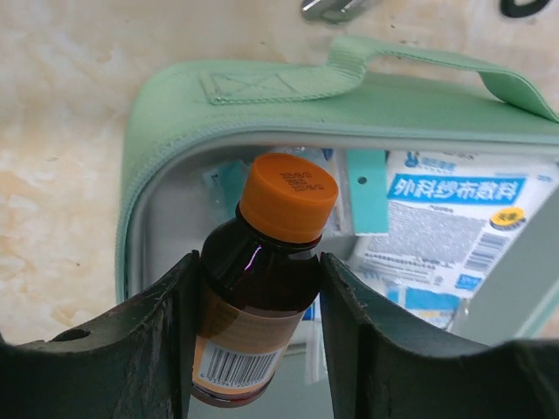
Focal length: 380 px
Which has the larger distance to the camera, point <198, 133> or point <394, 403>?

point <198, 133>

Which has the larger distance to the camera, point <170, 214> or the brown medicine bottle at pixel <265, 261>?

point <170, 214>

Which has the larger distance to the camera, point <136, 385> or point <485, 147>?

point <485, 147>

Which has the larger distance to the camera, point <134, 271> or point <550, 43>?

point <550, 43>

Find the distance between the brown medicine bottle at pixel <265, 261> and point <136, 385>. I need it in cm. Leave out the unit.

5.8

